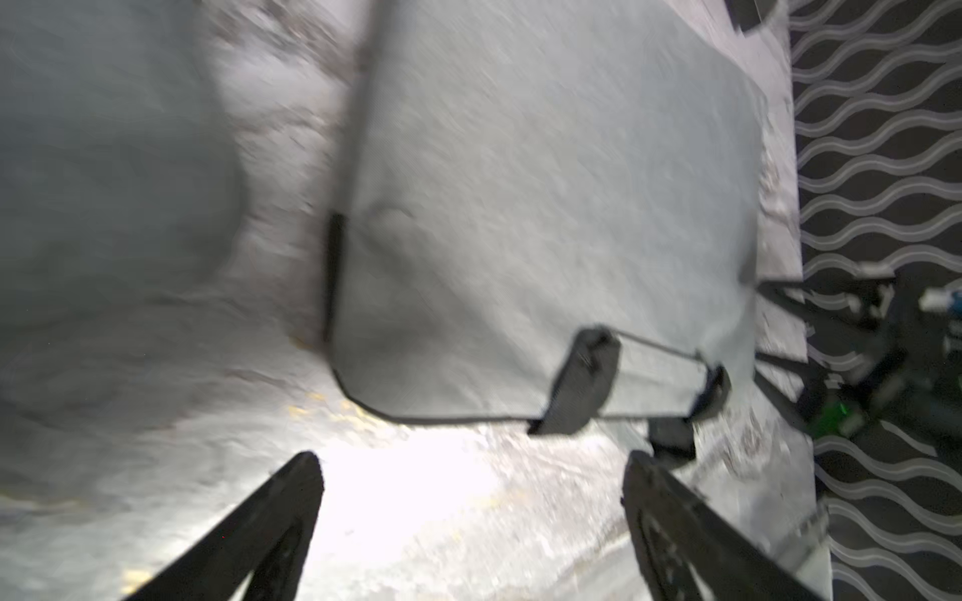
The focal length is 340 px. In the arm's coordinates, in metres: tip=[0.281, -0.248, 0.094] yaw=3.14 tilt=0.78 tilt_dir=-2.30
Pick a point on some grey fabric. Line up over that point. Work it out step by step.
Grey fabric: at (552, 205)
Spot straight below the gripper: (401, 426)
Offset right in the image ≈ 0.070 m
Offset up in the image ≈ 0.097 m
Image right, in the arm's axes = (cos(yaw), sin(yaw)) = (cos(3.14), sin(3.14)) = (-1.000, 0.002)
Image up, in the arm's axes = (-sin(yaw), cos(yaw)) = (-0.002, -1.000)
Move = offset right × image right + offset up × image up = 0.070 × (-1.000, 0.002) + 0.097 × (-0.002, -1.000) = (-0.070, -0.097) m
New position = tip + move = (0.281, -0.248) + (-0.070, -0.097) = (0.211, -0.345) m
Length of the move = √((-0.070)² + (-0.097)²) = 0.120 m
Lined up before moving (within 0.02 m)? 0.120 ≥ 0.02, so no
